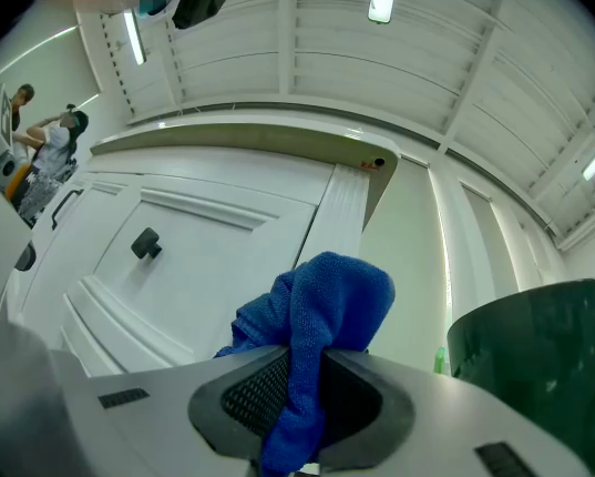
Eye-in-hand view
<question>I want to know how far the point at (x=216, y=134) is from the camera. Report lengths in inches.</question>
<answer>About 10.0 inches</answer>
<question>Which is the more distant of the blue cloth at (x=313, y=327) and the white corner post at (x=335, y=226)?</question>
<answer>The white corner post</answer>
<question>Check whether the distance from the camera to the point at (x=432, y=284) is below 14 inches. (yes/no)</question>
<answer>No</answer>
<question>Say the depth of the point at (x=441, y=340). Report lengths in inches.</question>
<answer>About 24.5 inches</answer>
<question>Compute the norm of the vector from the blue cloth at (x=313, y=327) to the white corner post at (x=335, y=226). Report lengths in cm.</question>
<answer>About 10.3 centimetres</answer>
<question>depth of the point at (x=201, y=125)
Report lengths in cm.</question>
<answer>About 24.7 centimetres</answer>
